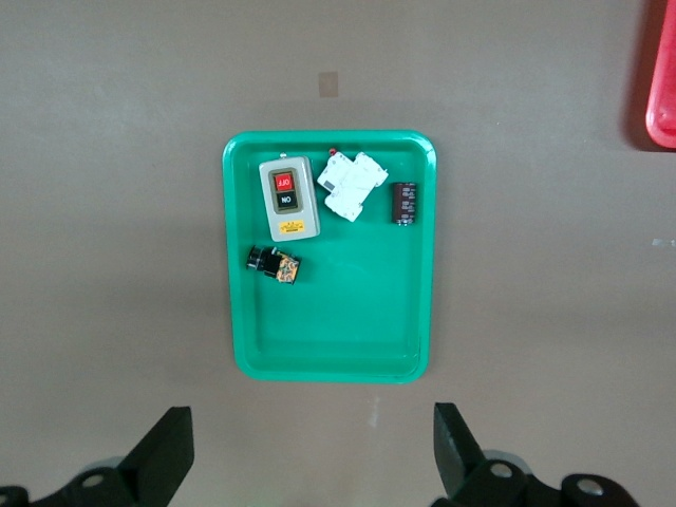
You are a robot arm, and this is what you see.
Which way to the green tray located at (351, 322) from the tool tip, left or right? right
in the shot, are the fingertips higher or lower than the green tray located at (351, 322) lower
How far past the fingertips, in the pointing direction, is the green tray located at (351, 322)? ~40.2 centimetres
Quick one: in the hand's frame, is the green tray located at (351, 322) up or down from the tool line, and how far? down 6.3 centimetres
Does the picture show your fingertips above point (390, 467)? yes
